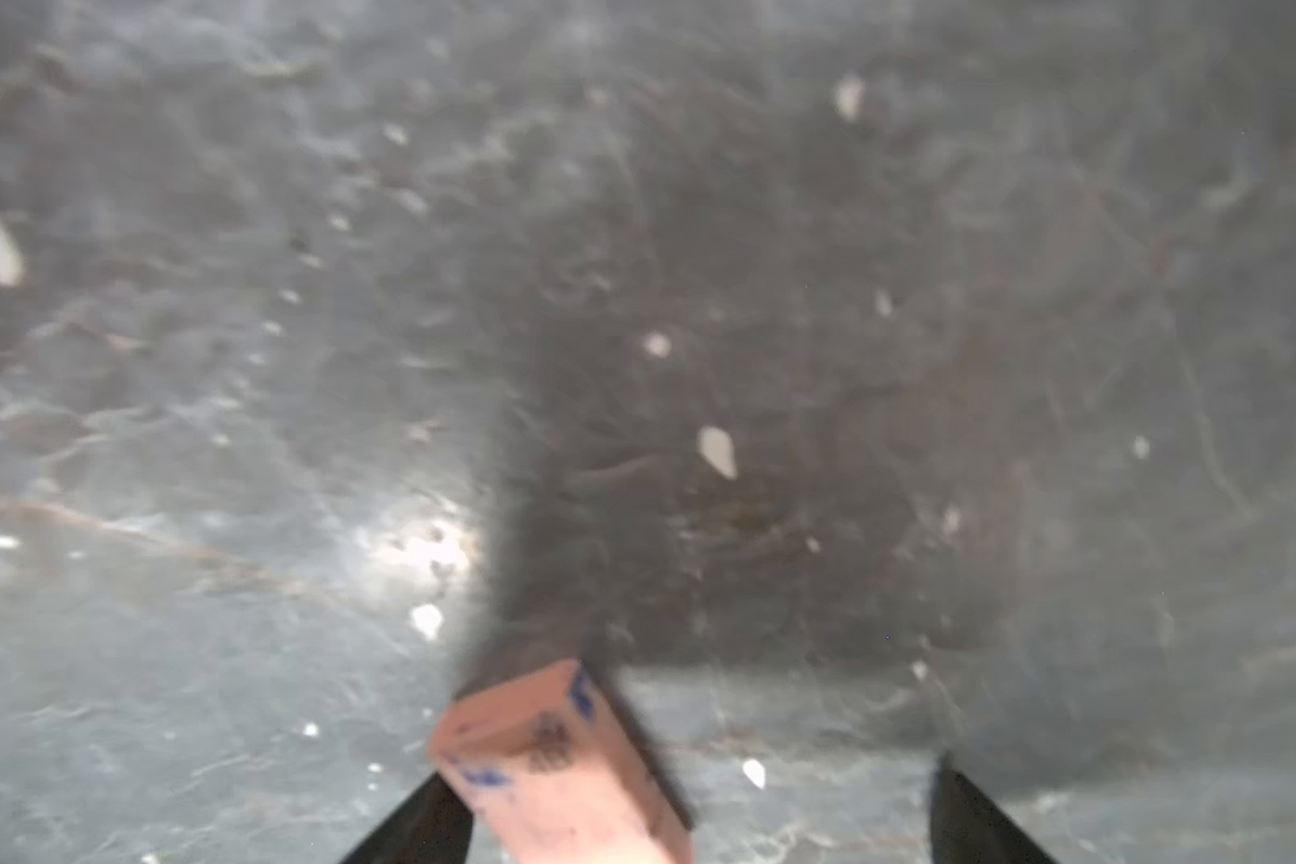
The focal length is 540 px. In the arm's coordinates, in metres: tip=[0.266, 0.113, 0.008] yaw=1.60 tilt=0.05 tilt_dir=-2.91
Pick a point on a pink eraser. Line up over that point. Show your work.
Pink eraser: pixel (563, 807)
Going straight down, the gripper lands at: (712, 779)
Error right in the picture ≈ -0.024 m
Error up in the picture ≈ 0.006 m (as if seen from straight overhead; perspective puts the point's pixel below the landing spot)
Picture right, in the arm's axes = (cos(yaw), sin(yaw)) = (cos(1.60), sin(1.60)) = (-0.029, 1.000)
Picture up, in the arm's axes = (-sin(yaw), cos(yaw)) = (-1.000, -0.029)
Move = error right × picture right + error up × picture up = -0.024 × (-0.029, 1.000) + 0.006 × (-1.000, -0.029) = (-0.005, -0.024) m
Goal = tip + move = (0.266, 0.113) + (-0.005, -0.024) = (0.261, 0.089) m
Distance to move = √((-0.005)² + (-0.024)²) = 0.025 m
Lined up to begin with (within 0.02 m)? 0.025 ≥ 0.02, so no
